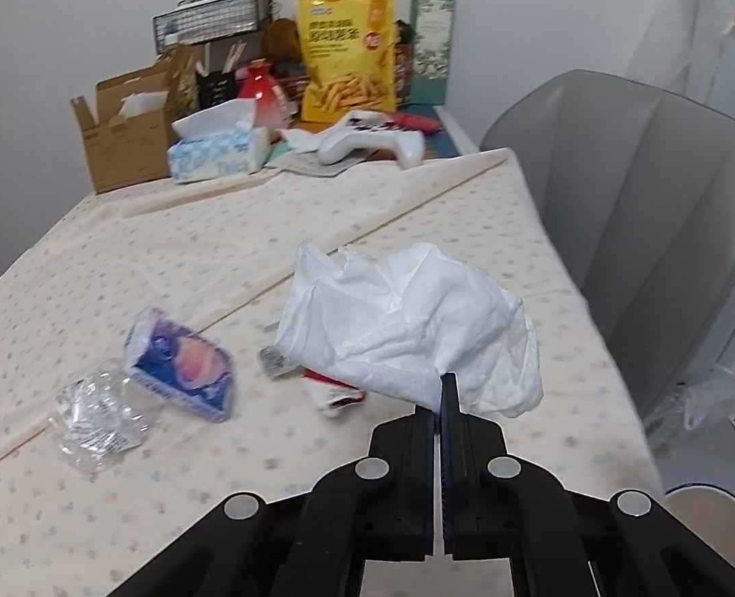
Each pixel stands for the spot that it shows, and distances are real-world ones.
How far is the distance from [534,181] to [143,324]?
612mm

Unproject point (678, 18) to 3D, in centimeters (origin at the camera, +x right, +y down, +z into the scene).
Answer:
(80.5, -76.2, 69.6)

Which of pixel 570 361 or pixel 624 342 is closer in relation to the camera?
pixel 570 361

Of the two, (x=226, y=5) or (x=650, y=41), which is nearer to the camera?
(x=226, y=5)

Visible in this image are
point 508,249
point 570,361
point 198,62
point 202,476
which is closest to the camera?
point 202,476

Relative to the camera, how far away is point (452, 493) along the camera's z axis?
0.076 metres

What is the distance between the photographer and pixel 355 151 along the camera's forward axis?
61.8 centimetres

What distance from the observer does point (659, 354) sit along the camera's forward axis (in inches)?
17.65

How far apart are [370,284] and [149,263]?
1.225 feet

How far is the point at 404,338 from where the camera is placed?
108 millimetres

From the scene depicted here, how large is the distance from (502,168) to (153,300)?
0.472m

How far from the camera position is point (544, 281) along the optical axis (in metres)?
0.348

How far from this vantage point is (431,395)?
10.9 centimetres

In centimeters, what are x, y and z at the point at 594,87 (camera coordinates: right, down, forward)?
(36.3, -35.0, 55.0)

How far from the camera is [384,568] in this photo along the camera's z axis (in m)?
0.176

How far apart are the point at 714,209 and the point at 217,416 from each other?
0.562 metres

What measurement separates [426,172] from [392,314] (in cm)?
40.2

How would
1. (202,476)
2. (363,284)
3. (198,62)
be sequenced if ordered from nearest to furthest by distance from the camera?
(363,284) < (202,476) < (198,62)

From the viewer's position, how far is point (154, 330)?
0.237 metres

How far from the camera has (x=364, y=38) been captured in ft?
2.238

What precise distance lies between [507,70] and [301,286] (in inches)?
40.47

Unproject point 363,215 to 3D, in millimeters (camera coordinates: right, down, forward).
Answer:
(-5, -84, 420)

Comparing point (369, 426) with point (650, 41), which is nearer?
point (369, 426)
